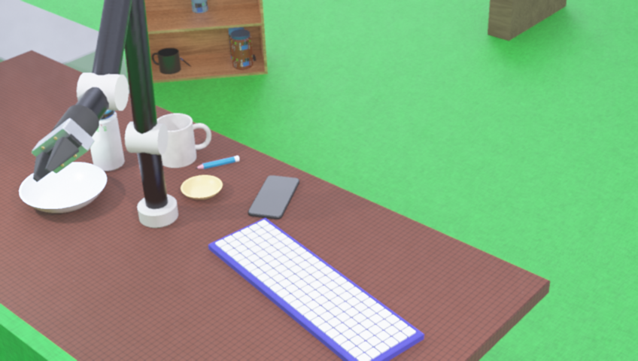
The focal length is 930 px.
[request] From this vantage point, how far off is the keyboard seen at <316, 294>? Round it.
[reply] 157 cm
[request] Give me the range from the camera to pixel <89, 178>. Round it.
[reply] 191 cm
[request] Is the mug seen at <181, 140> more distant from the camera than 400 cm? Return a boolean.
[reply] false
[request] Would pixel <197, 113> be farther from the viewpoint than pixel <122, 162>? Return a boolean.
[reply] true
[request] Find out if the marker seen at <219, 162> is farther than 430 cm from the camera
Return a boolean.
[reply] false
